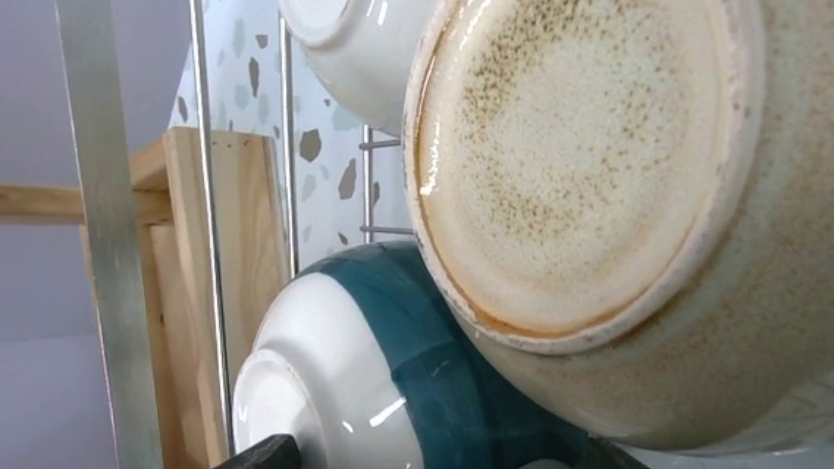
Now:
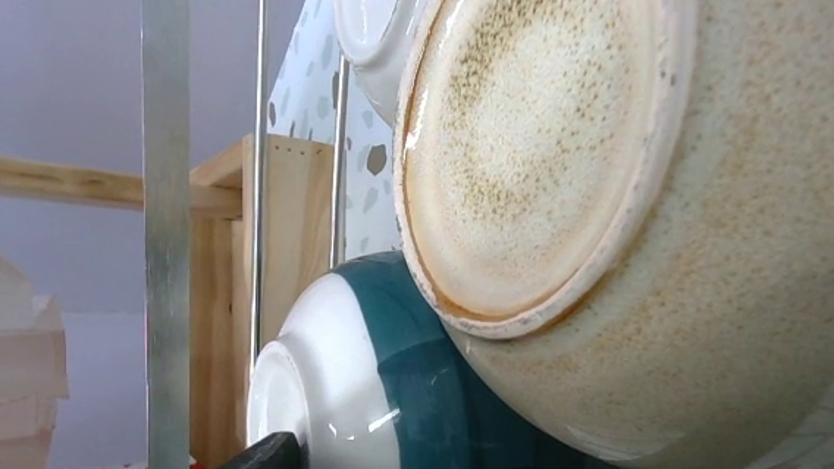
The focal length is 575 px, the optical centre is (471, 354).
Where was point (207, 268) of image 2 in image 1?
hidden
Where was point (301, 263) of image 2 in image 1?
[244, 263]
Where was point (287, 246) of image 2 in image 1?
[226, 244]
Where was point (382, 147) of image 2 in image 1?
[315, 132]
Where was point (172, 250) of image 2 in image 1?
[120, 255]
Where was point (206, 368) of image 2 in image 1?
hidden
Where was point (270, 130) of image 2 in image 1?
[185, 124]
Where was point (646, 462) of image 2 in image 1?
on the gripper
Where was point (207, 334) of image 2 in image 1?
hidden
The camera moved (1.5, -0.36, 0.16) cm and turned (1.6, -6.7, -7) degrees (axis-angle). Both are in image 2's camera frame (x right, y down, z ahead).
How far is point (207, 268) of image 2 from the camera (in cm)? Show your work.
Match in image 1: hidden, so can't triangulate
Depth ≈ 48.9 cm
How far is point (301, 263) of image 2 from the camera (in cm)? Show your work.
Match in image 1: (244, 263)
Lens distortion: small
Without the rotation = (244, 263) rotated by (-1.6, 6.7, 7) degrees = (330, 261)
Disparity in x = 330 - 301 = 29 px
Pixels from centre = 330 - 471 = -141 px
Depth = (focal length · move right - pixels from centre · move ahead) / disparity = (575 · 1.5 - (-141) · 0.16) / 29 = (862.5 - (-22.56)) / 29 = 885.06 / 29 = 30.5 cm
